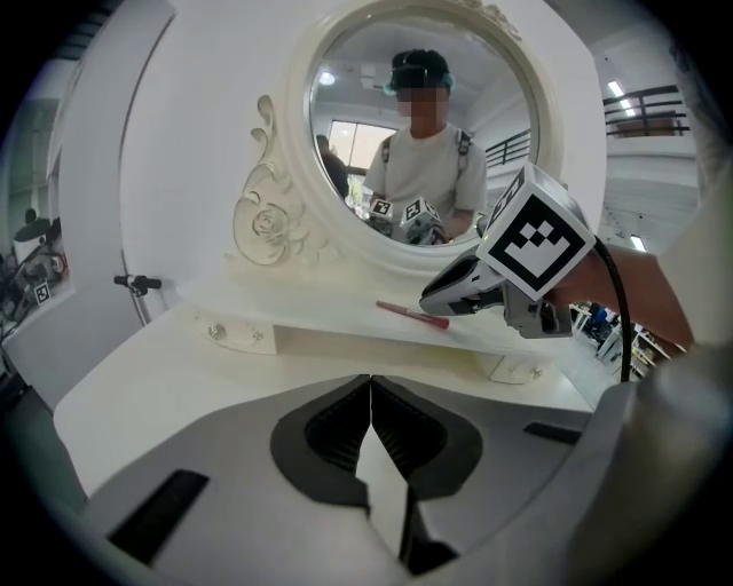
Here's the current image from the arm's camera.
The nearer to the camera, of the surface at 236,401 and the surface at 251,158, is the surface at 236,401.
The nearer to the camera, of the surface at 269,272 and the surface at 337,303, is the surface at 337,303.
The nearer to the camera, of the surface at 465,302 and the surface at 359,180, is the surface at 465,302.
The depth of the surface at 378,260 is 11 inches.
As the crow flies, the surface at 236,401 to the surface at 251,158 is 15 inches.
